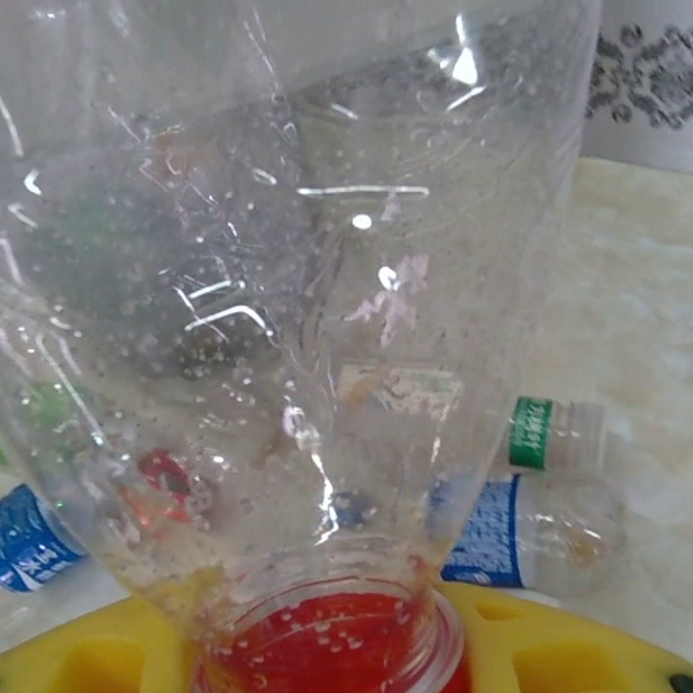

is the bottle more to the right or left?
right

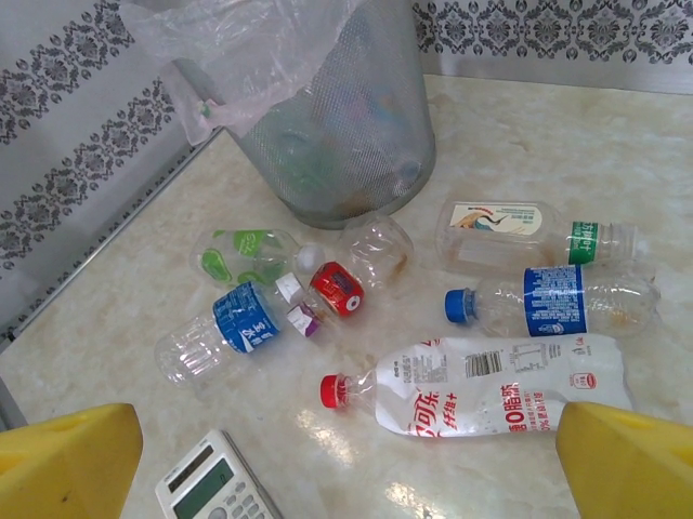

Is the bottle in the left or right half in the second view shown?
right

